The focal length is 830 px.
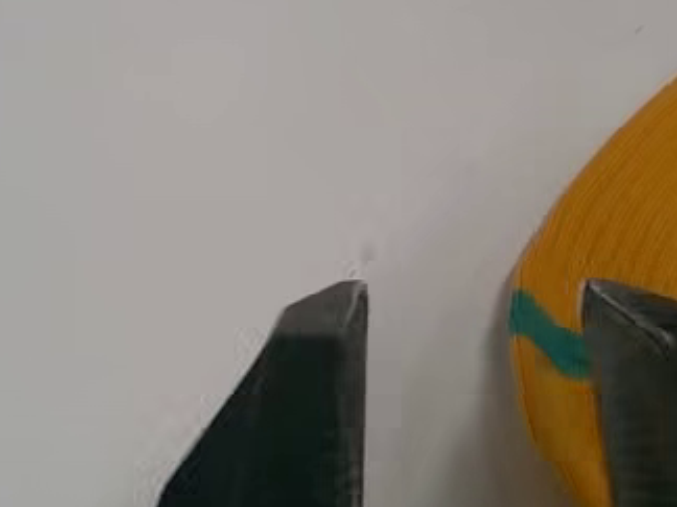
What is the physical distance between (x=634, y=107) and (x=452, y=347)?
0.075 metres

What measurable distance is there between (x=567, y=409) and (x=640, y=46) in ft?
0.345

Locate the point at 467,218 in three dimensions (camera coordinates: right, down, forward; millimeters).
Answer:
(24, -7, 151)

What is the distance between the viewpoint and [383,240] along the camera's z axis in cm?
14.9

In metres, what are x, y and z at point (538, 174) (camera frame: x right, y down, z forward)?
(0.039, -0.015, 0.158)

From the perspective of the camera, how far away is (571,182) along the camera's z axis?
0.156 meters

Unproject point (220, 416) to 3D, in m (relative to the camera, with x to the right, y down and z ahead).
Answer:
(-0.010, 0.014, 0.072)

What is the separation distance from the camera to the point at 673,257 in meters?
0.138

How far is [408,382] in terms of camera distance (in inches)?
5.14

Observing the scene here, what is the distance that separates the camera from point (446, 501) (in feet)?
0.390

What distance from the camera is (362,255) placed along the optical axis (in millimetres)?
147

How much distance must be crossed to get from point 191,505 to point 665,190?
0.115 m

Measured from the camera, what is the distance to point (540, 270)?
0.454ft

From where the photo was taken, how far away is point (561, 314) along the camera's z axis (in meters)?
0.132

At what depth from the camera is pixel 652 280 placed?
0.441ft
